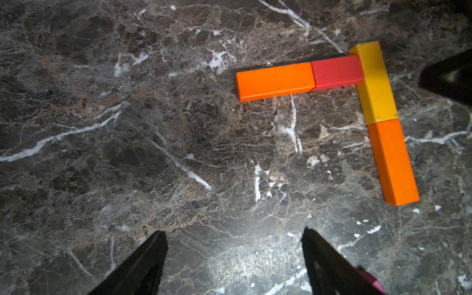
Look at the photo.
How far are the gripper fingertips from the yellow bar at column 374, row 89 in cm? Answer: Approx. 22.4 centimetres.
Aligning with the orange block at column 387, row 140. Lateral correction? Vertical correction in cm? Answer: Right by 18.1 centimetres; up by 0.4 centimetres.
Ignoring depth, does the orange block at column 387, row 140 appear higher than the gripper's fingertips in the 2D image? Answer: Yes.
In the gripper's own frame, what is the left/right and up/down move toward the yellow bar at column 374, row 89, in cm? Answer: Right by 16.9 centimetres; up by 5.3 centimetres.
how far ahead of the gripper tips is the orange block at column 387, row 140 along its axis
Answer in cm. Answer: Approx. 11.0 centimetres.
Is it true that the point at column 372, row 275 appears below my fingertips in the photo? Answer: Yes.
